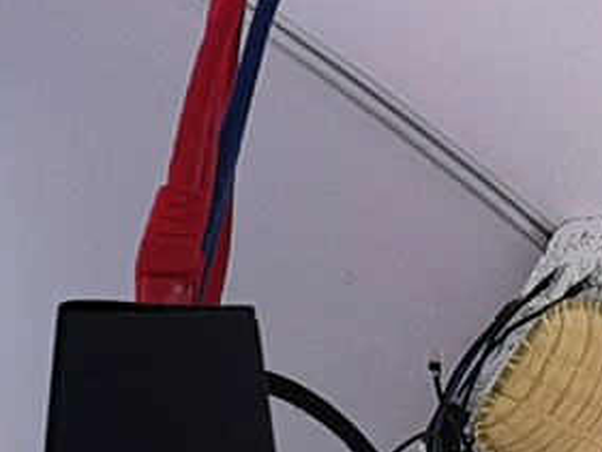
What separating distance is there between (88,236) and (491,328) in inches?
18.96

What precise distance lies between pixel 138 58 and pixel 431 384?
53.9 cm

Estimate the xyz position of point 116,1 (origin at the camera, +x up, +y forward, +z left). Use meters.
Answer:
(0.277, 0.846, 0.220)

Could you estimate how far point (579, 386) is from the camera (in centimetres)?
61.9

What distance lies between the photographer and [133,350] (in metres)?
0.09

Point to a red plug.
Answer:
(170, 249)

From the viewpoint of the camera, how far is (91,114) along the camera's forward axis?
834 millimetres

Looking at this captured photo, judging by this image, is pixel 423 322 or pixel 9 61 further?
pixel 423 322

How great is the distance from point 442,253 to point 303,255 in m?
0.18

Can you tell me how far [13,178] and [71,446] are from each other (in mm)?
800

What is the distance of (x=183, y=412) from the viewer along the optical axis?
0.09 metres

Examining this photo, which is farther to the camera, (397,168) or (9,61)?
(397,168)

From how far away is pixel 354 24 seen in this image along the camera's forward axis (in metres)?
0.77

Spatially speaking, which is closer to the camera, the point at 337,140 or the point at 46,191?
the point at 46,191

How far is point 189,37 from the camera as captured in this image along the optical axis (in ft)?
2.83

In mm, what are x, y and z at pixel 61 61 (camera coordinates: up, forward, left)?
(200, 829, 285)

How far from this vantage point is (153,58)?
2.798 ft

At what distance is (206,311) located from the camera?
3.76 inches
